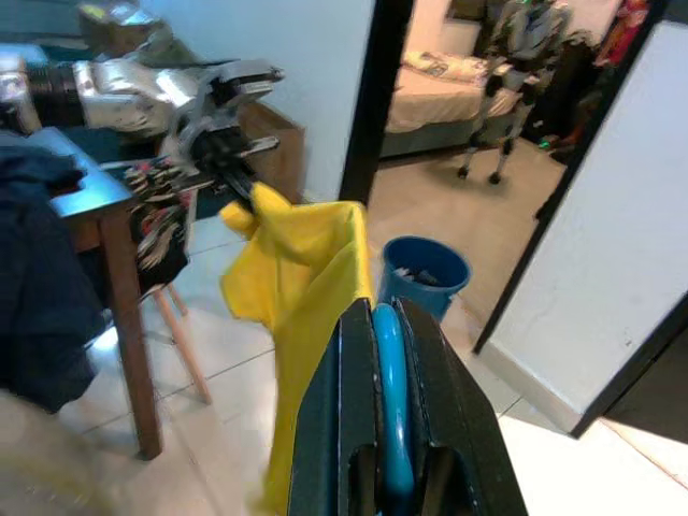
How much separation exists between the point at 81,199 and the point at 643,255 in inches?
43.93

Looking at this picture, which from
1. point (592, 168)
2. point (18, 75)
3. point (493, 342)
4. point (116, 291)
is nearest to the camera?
point (18, 75)

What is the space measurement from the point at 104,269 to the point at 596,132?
41.14 inches

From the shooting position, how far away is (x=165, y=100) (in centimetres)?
46.9

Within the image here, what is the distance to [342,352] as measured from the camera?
3.15 inches

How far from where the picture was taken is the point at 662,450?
1.226m

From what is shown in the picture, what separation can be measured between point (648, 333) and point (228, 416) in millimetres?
1041

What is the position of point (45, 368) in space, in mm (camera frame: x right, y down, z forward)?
(-430, 168, 634)

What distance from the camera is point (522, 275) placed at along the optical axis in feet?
4.028

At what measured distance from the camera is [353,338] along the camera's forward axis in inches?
3.27

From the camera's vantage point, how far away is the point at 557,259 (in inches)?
44.73

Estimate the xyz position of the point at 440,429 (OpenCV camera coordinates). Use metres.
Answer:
(0.015, 0.027, 0.066)

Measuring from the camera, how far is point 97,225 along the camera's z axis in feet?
2.148

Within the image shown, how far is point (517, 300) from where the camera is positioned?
126.5 centimetres

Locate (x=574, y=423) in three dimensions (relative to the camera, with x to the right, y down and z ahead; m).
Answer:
(0.651, 0.476, 1.213)

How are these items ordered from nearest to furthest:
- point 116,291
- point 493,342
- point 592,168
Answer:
point 116,291
point 592,168
point 493,342

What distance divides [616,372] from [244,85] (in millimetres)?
1132

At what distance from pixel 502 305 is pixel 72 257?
1.126 meters

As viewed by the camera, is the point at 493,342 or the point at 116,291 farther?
the point at 493,342

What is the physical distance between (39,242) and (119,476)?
664 millimetres

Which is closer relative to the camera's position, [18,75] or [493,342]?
[18,75]

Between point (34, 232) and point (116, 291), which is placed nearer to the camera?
point (34, 232)

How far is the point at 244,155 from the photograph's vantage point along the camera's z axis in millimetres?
464
